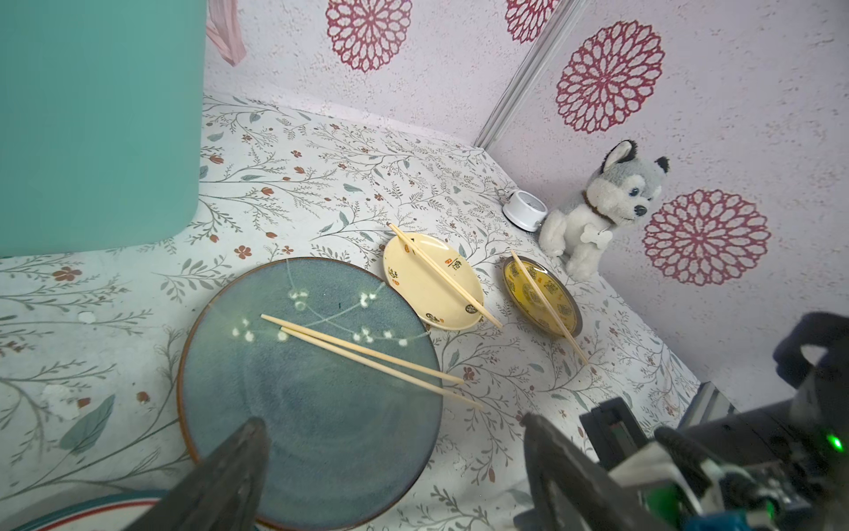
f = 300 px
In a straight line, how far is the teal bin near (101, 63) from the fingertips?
23.8 cm
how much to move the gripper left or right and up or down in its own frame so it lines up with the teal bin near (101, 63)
16.8 cm to the left, 10.7 cm up
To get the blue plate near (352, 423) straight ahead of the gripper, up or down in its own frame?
Down
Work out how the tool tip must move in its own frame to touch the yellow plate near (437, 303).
4.2 cm to the right, 12.0 cm down, 24.4 cm forward
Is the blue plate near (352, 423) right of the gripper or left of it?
Left
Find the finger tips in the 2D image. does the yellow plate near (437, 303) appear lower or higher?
Higher
